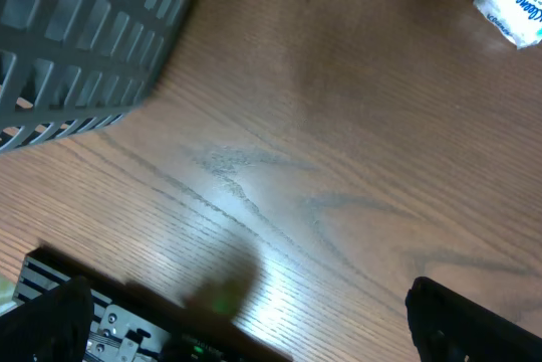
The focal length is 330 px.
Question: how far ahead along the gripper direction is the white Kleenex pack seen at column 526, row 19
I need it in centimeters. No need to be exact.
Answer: 19 centimeters

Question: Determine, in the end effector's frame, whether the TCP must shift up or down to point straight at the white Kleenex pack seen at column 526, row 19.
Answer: up

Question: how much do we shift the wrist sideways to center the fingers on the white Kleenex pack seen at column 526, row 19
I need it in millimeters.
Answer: right: 202 millimeters

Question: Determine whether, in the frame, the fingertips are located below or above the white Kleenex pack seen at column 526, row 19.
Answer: below

